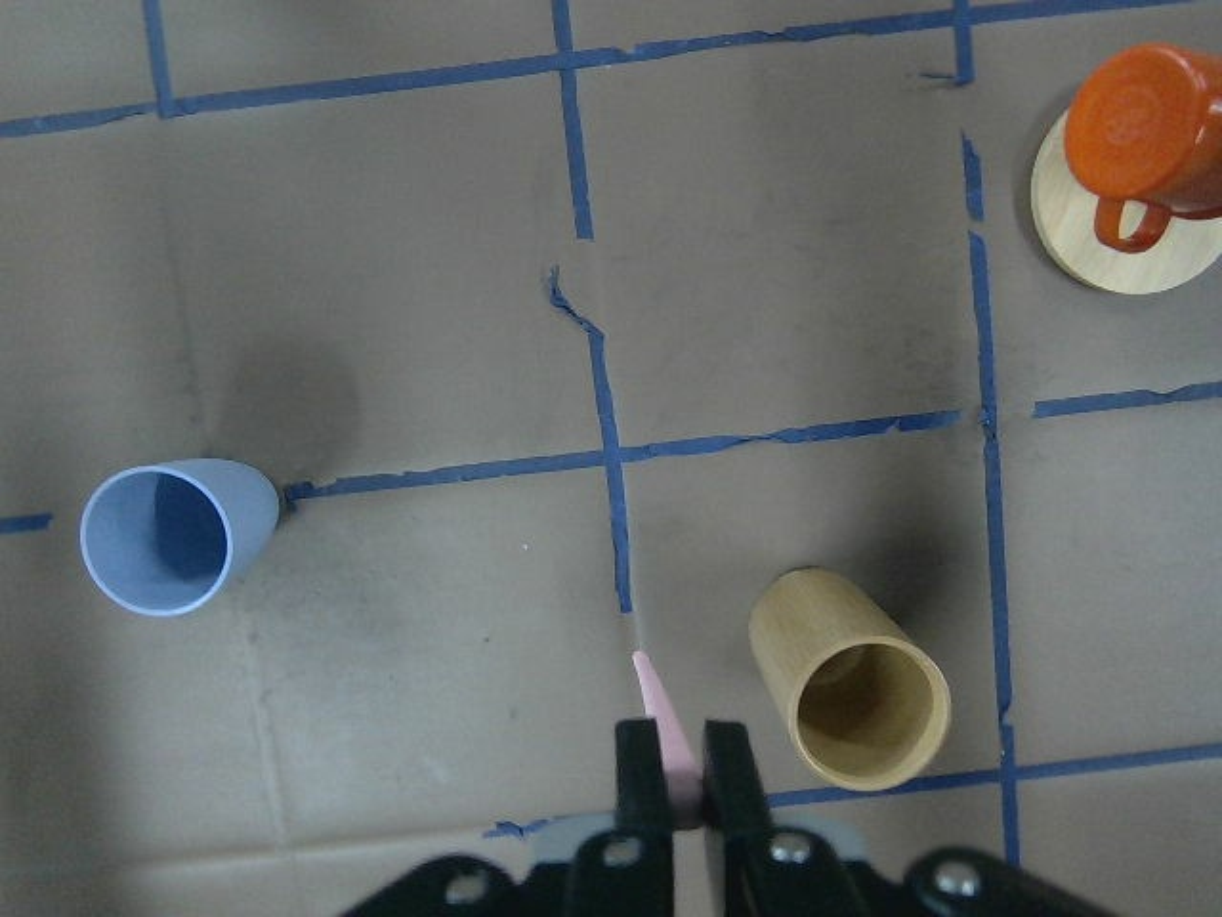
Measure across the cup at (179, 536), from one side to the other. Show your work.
Physical size ~ 8.0 cm
Opposite edges: (179, 461), (179, 614)
Apparent size = 614 - 461 = 153 px
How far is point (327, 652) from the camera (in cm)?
57.0
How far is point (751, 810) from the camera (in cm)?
12.6
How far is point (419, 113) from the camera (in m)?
0.528
